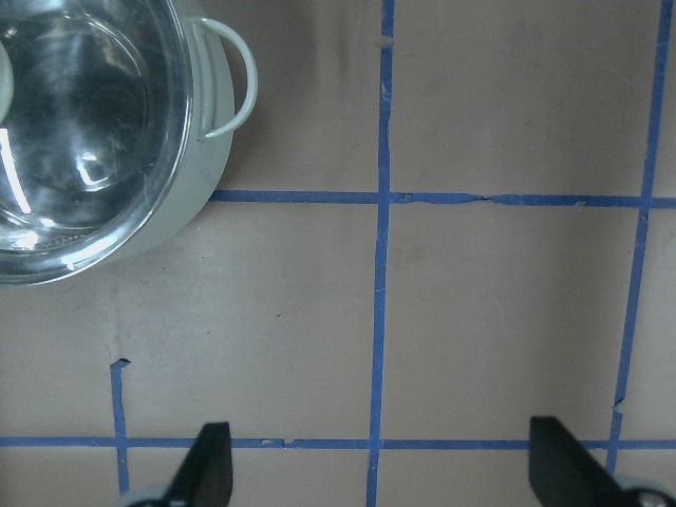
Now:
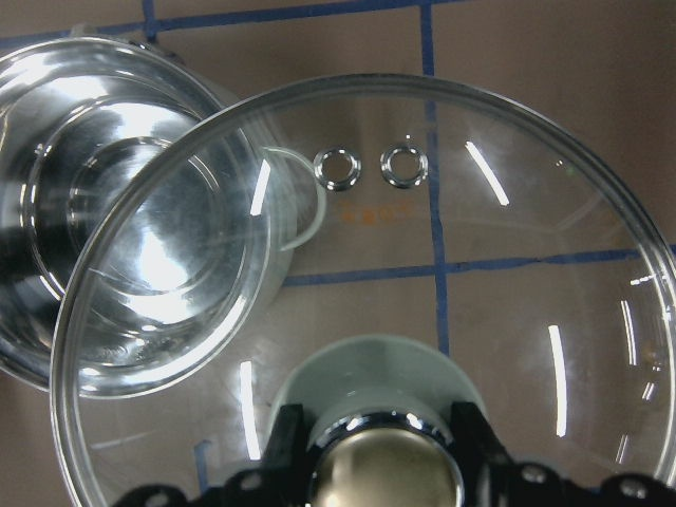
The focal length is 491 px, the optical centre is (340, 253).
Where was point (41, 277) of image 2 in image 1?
out of view
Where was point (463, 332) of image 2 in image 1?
[401, 267]
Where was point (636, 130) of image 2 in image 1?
[597, 72]
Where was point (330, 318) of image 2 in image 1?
[264, 239]
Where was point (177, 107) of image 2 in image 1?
out of view
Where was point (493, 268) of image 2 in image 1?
[438, 203]
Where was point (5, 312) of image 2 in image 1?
out of view
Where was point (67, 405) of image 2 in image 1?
out of view
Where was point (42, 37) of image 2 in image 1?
out of view
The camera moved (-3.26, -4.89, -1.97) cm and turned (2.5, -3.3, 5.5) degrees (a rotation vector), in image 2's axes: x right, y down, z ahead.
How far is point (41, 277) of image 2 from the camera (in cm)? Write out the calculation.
Same point in image 1: out of view, so can't triangulate
Depth: about 39.5 cm
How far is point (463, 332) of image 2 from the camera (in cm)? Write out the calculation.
Same point in image 1: (401, 267)
Lens distortion: small
Corrected for the turn = (401, 267) rotated by (-2.5, 3.3, -5.5) degrees = (432, 281)
Disparity in y = 281 - 332 = -51 px
Pixels from centre = 281 - 253 = 28 px
Depth = (focal length * move down - pixels from centre * move ahead) / disparity = (491 * (-4.89) - 28 * (-1.97)) / (-51) = (-2400.99 - (-55.16)) / (-51) = -2345.83 / (-51) = 46.0 cm
